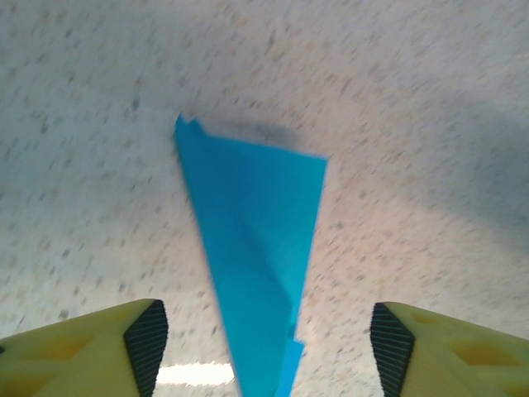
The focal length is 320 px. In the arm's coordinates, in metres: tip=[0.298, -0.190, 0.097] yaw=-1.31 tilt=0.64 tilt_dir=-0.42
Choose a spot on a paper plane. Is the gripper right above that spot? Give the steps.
Paper plane: at (256, 248)
Going straight down, the gripper lands at: (201, 263)
Error right in the picture ≈ 0.026 m
Error up in the picture ≈ 0.009 m
Picture right, in the arm's axes = (cos(yaw), sin(yaw)) = (cos(-1.31), sin(-1.31)) = (0.258, -0.966)
Picture up, in the arm's axes = (-sin(yaw), cos(yaw)) = (0.966, 0.258)
Move = error right * picture right + error up * picture up = 0.026 * (0.258, -0.966) + 0.009 * (0.966, 0.258) = (0.015, -0.023) m
Target = tip + move = (0.298, -0.190) + (0.015, -0.023) = (0.313, -0.213) m
Distance to move = sqrt(0.015^2 + (-0.023)^2) = 0.027 m
Lined up (within 0.02 m)? 0.027 >= 0.02, so no
